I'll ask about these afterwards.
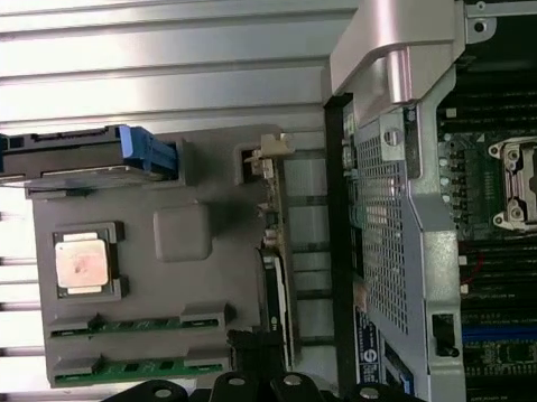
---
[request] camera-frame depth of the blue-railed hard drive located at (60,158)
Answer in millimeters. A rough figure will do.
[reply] 218 mm.
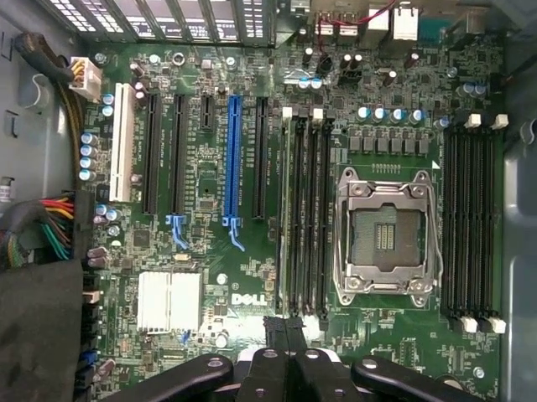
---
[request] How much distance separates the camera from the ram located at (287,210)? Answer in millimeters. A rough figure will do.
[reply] 249 mm.
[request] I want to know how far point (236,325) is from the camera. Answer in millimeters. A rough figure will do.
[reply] 247 mm.
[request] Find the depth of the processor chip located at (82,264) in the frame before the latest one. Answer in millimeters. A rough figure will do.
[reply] 353 mm.
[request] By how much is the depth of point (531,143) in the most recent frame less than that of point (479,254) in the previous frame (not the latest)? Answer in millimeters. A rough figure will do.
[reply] 132 mm.
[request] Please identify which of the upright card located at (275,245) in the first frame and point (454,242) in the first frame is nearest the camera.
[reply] Point (454,242) in the first frame.
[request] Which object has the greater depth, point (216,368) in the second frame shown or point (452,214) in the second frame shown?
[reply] Point (452,214) in the second frame shown.
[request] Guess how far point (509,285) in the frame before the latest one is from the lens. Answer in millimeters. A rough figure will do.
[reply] 368 mm.
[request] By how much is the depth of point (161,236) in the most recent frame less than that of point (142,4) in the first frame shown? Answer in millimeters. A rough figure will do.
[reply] 122 mm.
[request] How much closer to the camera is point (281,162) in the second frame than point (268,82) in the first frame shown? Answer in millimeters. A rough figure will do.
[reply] 121 mm.
